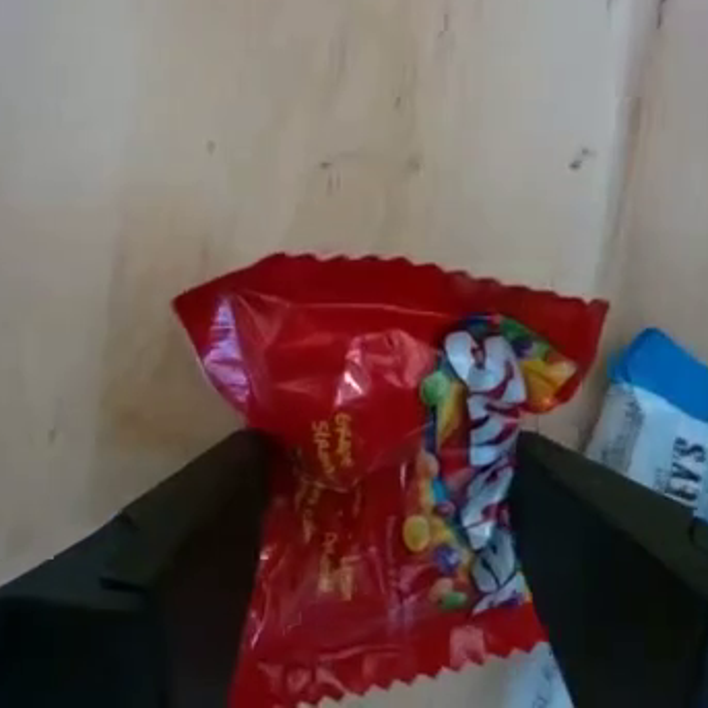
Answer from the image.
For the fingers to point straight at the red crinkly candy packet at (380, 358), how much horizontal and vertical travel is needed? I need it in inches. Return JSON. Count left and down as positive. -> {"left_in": 0.1, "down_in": -0.9}
